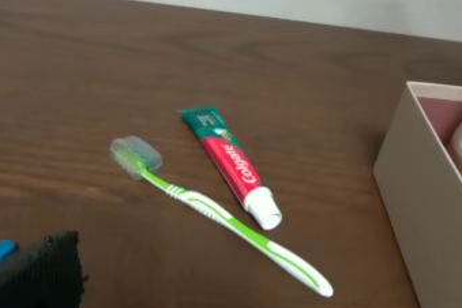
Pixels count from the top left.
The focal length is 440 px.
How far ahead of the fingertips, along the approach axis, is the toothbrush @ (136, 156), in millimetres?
About 201mm, forward only.
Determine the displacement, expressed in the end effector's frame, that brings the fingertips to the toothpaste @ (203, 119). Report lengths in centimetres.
Move the gripper 6.8cm left, 11.3cm down and 25.7cm forward.
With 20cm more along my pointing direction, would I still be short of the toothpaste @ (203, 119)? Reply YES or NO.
YES.
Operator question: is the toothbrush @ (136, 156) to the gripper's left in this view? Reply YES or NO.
YES.
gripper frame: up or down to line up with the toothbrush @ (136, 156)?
It's down.
